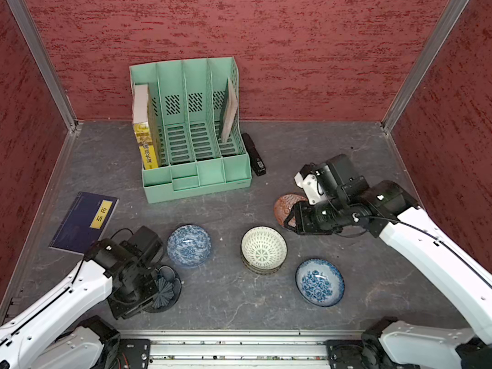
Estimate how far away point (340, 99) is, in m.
1.192
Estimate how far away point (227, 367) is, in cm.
74.9
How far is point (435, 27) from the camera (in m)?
0.961
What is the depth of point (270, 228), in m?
0.869
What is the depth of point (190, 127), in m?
1.200
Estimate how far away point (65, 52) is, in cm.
104.6
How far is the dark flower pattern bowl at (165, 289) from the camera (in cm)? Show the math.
Edges: (159, 311), (171, 267)
True size: about 10.9 cm
Apparent size = sqrt((171 - 159)^2 + (311 - 267)^2) = 46 px
Focal length: about 330 px
Depth = focal length * true size / apparent size = 330 * 10.9 / 46 = 78.2 cm
